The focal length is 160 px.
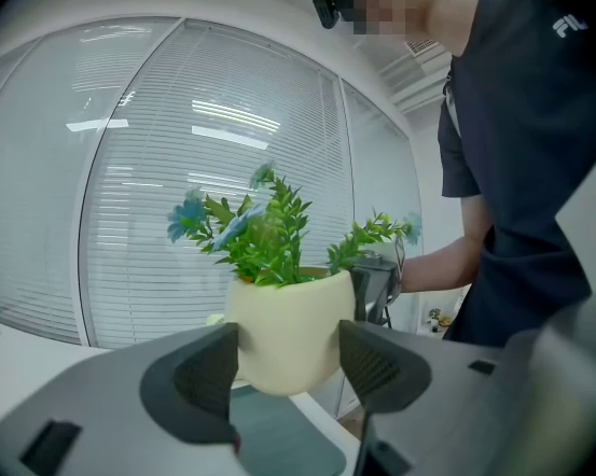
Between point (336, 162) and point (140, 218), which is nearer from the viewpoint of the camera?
point (140, 218)

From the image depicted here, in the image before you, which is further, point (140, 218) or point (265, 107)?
point (265, 107)

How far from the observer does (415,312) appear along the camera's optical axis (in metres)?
1.13

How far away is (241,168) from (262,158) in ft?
0.28

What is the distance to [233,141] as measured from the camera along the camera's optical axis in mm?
497

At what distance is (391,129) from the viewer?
1.09 metres

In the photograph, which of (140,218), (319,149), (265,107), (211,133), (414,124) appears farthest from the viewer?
(414,124)

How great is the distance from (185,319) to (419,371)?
22.98 inches

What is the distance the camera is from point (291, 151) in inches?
23.93

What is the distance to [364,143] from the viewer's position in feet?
2.78

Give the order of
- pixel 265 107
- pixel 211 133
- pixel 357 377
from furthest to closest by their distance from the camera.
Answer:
pixel 265 107, pixel 211 133, pixel 357 377

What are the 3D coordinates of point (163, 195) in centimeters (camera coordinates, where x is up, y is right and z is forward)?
(13.4, -40.0, 39.0)

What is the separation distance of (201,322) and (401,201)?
4.285 ft

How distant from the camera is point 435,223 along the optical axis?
1140 mm

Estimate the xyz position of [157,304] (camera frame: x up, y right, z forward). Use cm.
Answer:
(-20.0, -42.9, 37.2)

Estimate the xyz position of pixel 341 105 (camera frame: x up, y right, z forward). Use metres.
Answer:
(0.764, 0.253, 0.778)

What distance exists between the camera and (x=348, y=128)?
776 mm

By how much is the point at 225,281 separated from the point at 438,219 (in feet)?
5.19

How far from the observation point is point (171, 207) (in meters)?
0.40

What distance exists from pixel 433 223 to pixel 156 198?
68.44 inches

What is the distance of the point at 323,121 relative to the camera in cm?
70.4

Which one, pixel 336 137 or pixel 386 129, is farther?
pixel 386 129

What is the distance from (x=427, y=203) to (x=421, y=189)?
0.14 meters
